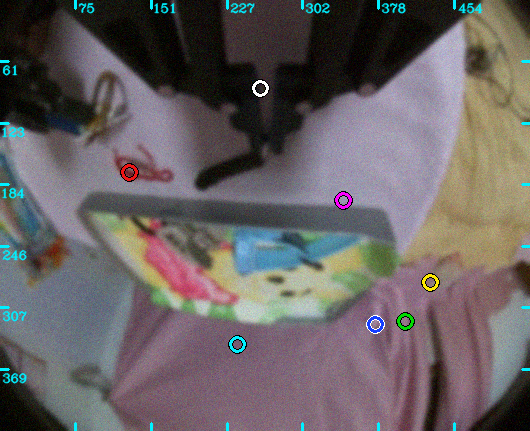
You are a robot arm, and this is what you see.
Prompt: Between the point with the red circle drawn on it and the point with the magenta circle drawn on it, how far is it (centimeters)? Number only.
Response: 19.6

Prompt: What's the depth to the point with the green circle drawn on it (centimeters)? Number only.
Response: 56.6

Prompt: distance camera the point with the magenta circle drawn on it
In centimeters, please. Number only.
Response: 15.8

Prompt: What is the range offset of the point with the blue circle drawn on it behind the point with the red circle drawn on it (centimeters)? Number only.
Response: 44.7

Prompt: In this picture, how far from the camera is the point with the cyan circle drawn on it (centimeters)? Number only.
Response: 74.1

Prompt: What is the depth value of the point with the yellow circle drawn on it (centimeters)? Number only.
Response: 65.6

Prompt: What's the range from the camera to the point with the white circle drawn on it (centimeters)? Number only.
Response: 11.0

